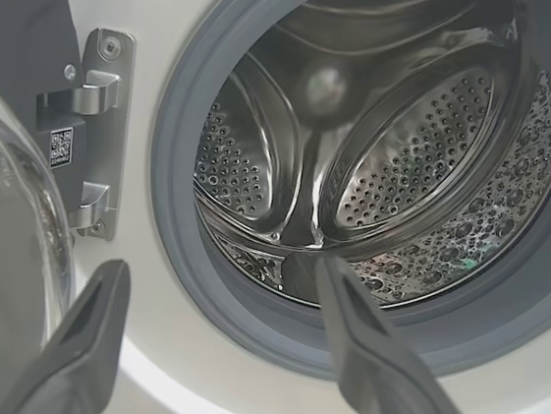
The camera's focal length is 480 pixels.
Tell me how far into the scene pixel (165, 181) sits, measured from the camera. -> Roughly 272 mm.
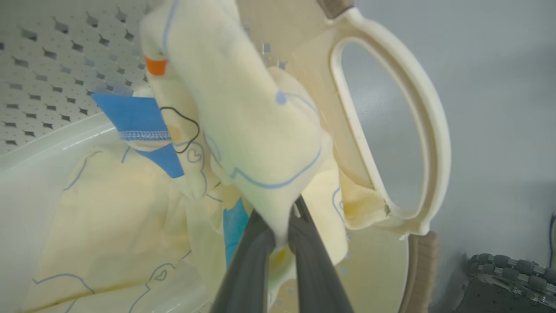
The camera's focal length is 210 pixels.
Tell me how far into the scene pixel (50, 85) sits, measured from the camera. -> Roughly 133 mm.
